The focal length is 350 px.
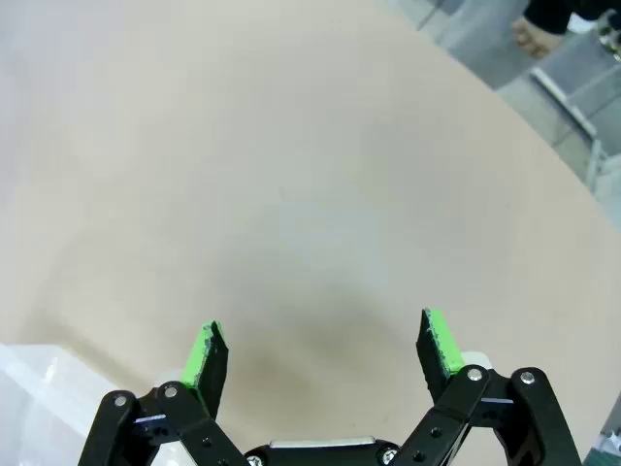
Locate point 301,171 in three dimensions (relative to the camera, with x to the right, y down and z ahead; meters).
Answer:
(-0.007, -0.050, 0.256)

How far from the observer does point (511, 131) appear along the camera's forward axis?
29.1 centimetres

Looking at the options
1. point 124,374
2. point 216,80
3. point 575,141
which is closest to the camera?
point 124,374

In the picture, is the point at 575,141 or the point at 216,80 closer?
the point at 216,80

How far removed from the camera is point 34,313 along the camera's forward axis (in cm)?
21.4

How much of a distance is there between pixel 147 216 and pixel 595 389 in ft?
1.589

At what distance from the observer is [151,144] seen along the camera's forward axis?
24.2cm

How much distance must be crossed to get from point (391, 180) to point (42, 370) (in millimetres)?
321

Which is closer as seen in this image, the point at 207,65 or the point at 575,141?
the point at 207,65

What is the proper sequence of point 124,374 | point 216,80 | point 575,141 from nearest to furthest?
point 124,374 < point 216,80 < point 575,141

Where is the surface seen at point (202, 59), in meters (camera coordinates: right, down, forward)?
(-0.090, -0.149, 0.256)

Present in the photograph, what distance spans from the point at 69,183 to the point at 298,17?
24.1cm

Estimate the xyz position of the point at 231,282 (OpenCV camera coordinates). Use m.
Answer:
(-0.056, 0.030, 0.241)

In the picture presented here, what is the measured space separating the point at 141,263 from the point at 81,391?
0.381ft

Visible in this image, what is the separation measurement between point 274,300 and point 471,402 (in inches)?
6.94

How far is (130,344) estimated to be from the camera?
0.738 ft

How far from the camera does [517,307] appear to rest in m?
0.272

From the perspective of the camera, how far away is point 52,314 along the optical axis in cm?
21.7

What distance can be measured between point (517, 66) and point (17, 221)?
100.1cm

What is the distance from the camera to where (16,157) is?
0.223 m

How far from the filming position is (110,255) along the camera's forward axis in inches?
9.04

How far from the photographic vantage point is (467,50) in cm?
78.9

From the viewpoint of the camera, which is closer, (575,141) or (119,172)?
(119,172)
